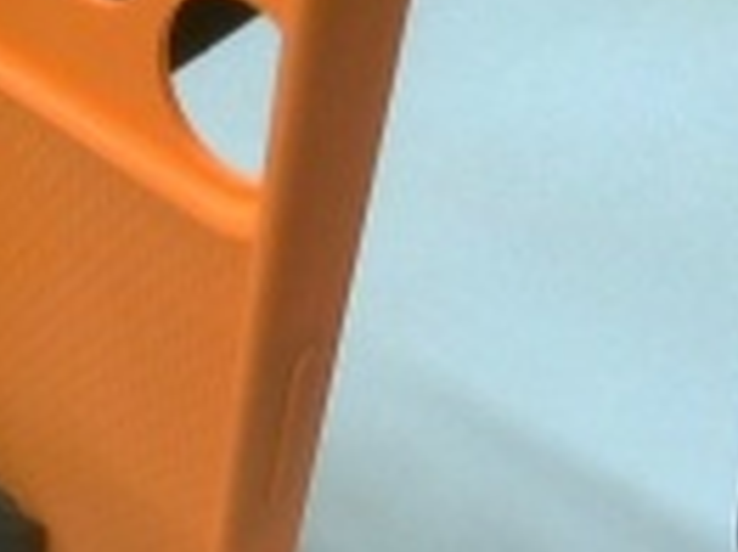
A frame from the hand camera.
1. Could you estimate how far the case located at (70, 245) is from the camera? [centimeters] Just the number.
11.3
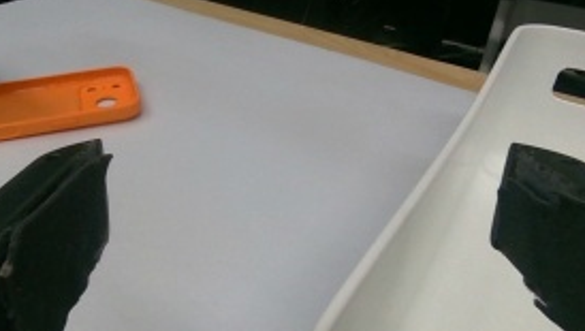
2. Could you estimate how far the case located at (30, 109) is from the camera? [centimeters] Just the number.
34.2
